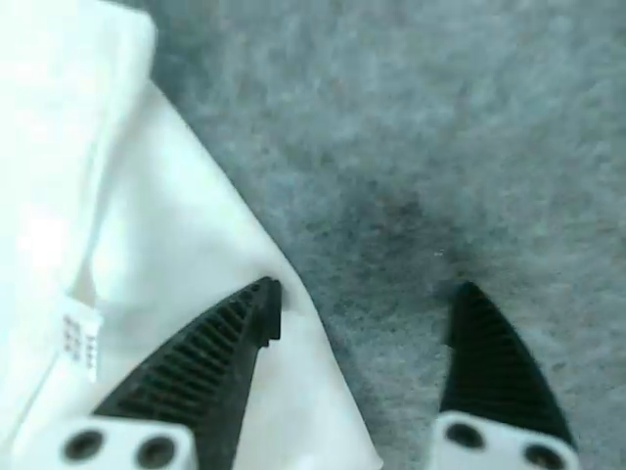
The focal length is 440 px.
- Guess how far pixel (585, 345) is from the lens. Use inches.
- Around 4.9 inches.
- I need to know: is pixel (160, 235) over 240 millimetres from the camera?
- no
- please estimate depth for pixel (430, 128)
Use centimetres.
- The camera is 9.0 centimetres from pixel (430, 128).
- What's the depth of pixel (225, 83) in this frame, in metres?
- 0.087 metres or so.
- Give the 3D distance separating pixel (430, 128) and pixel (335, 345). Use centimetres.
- roughly 6.8 centimetres
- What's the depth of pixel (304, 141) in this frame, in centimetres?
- About 9.3 centimetres from the camera.
